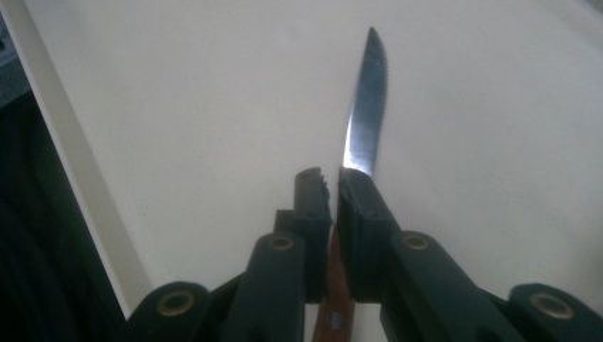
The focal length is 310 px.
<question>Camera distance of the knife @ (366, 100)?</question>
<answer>Around 155mm.</answer>
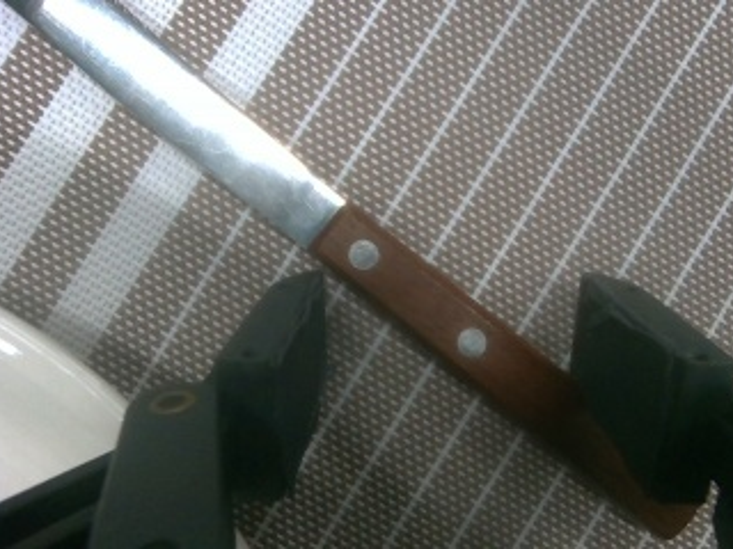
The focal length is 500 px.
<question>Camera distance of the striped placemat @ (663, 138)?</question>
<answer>Around 113mm.</answer>
